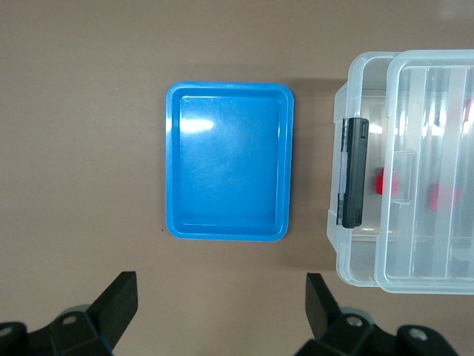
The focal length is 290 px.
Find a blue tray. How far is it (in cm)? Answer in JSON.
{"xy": [229, 130], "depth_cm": 62.4}
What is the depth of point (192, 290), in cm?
67.3
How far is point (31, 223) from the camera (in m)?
0.658
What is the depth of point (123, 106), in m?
0.623
